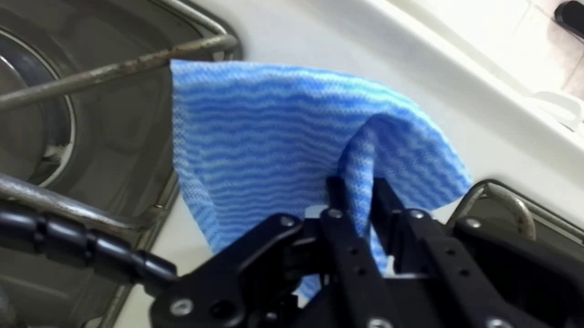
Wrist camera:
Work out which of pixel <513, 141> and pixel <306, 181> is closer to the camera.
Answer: The nearer one is pixel <306, 181>.
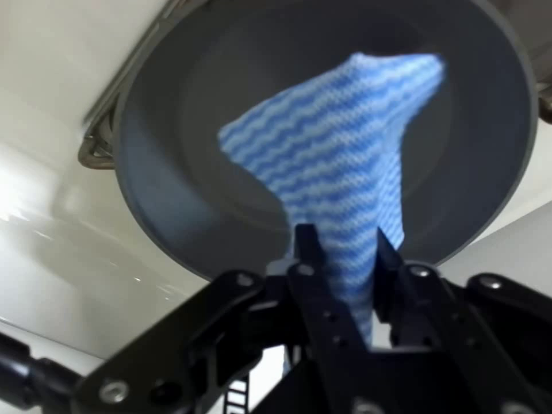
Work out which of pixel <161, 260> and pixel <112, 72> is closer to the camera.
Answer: The nearer one is pixel <112, 72>.
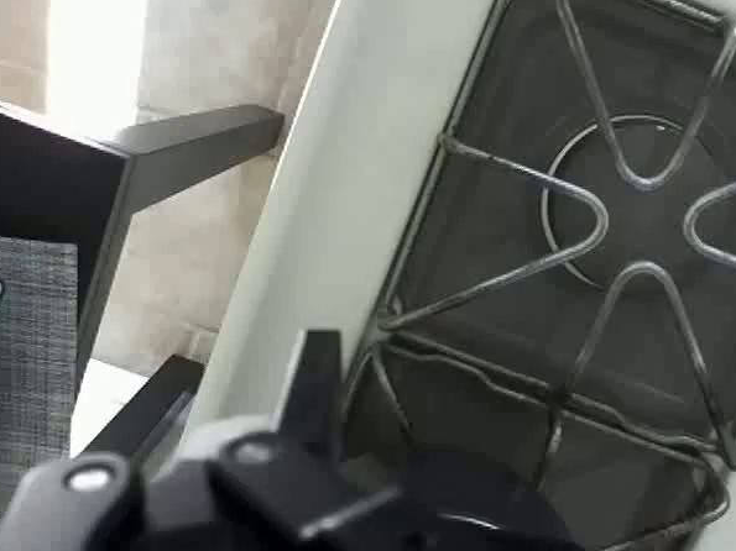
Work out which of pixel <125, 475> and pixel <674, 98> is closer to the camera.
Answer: The nearer one is pixel <125, 475>.
